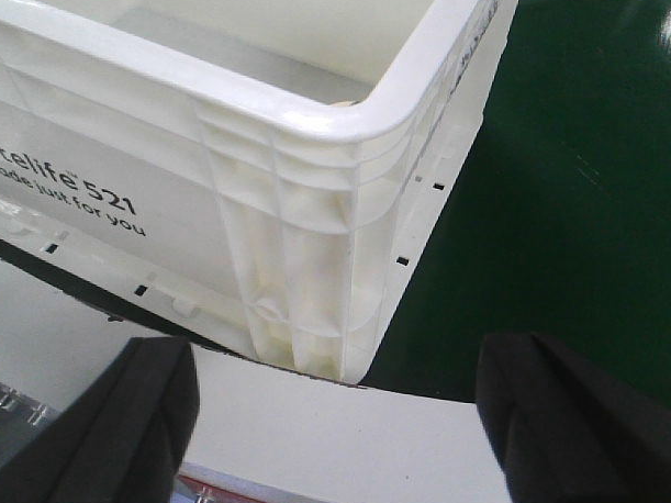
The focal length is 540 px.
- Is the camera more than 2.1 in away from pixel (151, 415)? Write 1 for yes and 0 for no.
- 1
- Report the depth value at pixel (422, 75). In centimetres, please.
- approx. 17.6 cm
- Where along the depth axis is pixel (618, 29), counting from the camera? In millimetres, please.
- approx. 530 mm
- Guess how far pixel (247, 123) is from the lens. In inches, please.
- approx. 6.6 in
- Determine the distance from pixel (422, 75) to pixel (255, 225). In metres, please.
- approx. 0.086 m
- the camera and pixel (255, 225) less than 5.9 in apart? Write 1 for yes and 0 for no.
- 0
